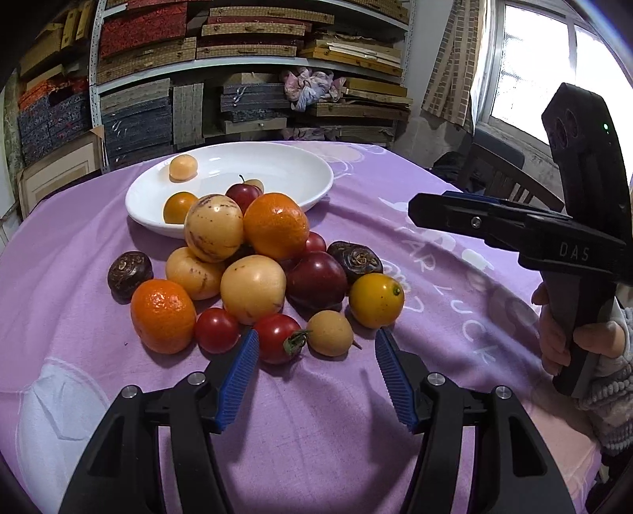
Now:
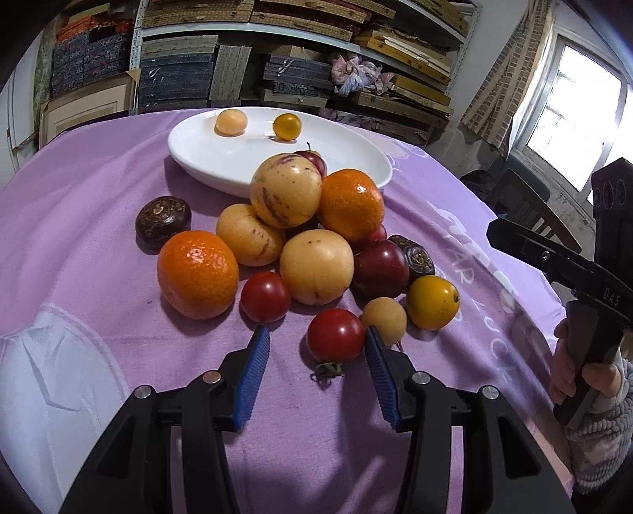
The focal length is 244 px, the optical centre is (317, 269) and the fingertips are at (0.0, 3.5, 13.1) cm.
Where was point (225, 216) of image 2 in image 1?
[170, 261]
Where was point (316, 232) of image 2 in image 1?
[244, 259]
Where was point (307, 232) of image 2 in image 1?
[238, 260]
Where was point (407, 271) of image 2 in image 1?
[343, 274]
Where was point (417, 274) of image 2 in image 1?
[358, 275]
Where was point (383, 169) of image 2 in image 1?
[324, 180]
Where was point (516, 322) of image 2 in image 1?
[492, 298]
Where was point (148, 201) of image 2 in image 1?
[115, 258]
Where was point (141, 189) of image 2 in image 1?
[111, 246]
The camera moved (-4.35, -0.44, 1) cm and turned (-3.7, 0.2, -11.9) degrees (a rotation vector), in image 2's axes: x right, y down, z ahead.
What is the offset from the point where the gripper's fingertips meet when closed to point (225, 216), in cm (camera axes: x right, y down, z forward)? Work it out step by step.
In image 1: (170, 261)
Lens distortion: too large to triangulate
Depth ≈ 13.3 cm
Right of the camera ≈ -5.4 cm
Down from the camera ≈ -3.1 cm
From the fingertips = (right, down, depth) - fingertips = (-5.4, -3.1, 13.3) - (0.0, 3.5, 13.1) = (-5.4, -6.6, 0.2) cm
Between the fingers? no
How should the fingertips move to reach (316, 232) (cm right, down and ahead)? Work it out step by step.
In image 1: (244, 259)
Lens distortion: small
Corrected for the turn = (244, 259) rotated by (3.7, -0.2, 11.9) degrees = (248, 228)
Shift in x = 248 - 316 = -68 px
Pixels from centre = 248 - 317 = -69 px
Depth = (focal length * move right - pixels from centre * move ahead) / shift = (244 * (-4.35) - (-69) * 1) / (-68) = (-1061.4 - (-69)) / (-68) = -992.4 / (-68) = 14.6 cm
Right of the camera = (x - centre x) * depth / focal length = (316 - 317) * 14.6 / 244 = -0.1 cm
Down from the camera = (y - centre y) * depth / focal length = (232 - 269) * 14.6 / 244 = -2.2 cm
From the fingertips = (right, down, depth) - fingertips = (-0.1, -2.2, 14.6) - (0.0, 3.5, 13.1) = (-0.1, -5.7, 1.5) cm
Between the fingers? no
